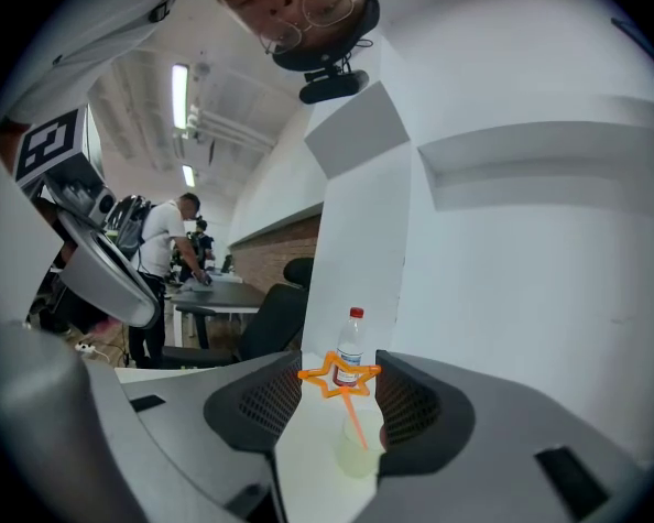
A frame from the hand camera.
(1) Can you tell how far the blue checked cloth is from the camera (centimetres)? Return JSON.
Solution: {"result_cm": null}
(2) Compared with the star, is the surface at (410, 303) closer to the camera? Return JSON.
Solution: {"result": false}
